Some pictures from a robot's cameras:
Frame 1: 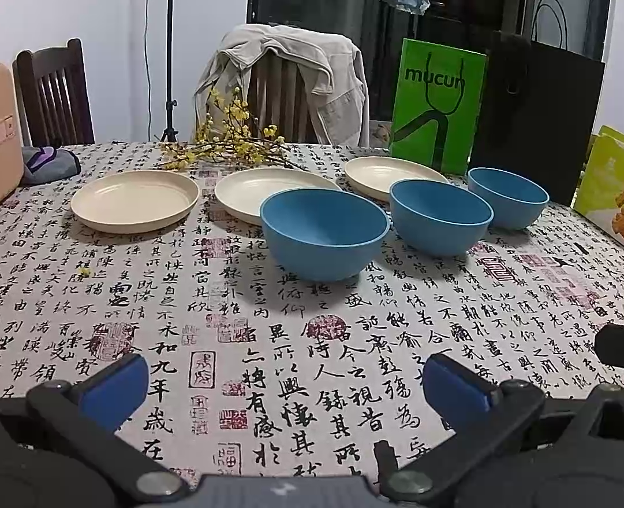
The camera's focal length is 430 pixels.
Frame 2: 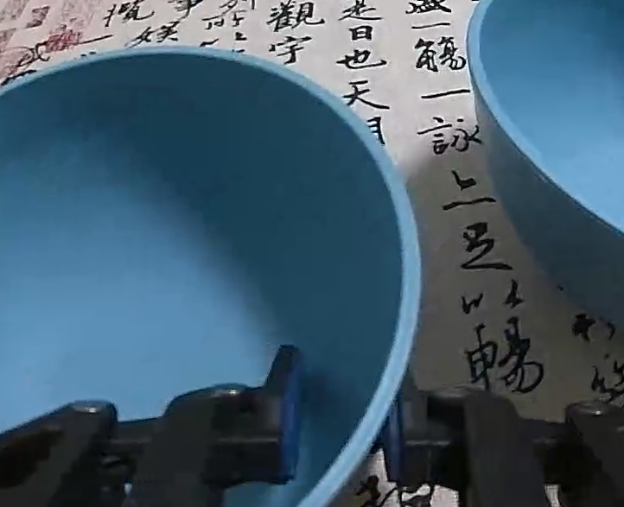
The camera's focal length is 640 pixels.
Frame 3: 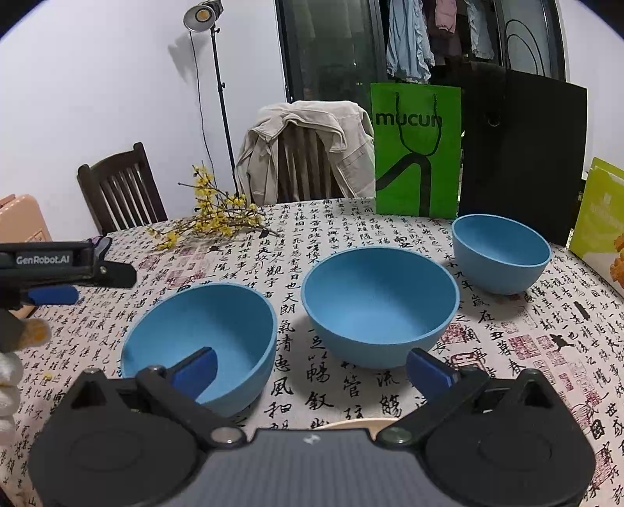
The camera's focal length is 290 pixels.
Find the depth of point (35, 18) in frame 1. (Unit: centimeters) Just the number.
88.7
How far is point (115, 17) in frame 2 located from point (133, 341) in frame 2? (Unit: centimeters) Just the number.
22.8
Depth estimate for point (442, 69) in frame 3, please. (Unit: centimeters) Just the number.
232.8
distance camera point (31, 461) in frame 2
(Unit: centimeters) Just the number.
7.8
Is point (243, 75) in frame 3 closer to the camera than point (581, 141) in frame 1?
No
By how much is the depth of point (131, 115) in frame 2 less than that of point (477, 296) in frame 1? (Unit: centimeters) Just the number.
35.0
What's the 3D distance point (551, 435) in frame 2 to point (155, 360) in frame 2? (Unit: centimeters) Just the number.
11.9
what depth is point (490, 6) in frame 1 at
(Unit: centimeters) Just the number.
331.9
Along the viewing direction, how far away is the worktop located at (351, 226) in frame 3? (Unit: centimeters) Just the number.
55.3
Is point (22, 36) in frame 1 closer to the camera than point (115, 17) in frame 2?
No
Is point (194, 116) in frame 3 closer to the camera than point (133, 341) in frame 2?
No
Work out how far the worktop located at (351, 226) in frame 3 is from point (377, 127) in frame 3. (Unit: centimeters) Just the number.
20.6
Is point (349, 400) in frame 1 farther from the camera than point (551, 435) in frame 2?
Yes
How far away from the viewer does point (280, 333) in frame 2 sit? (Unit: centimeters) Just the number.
17.2
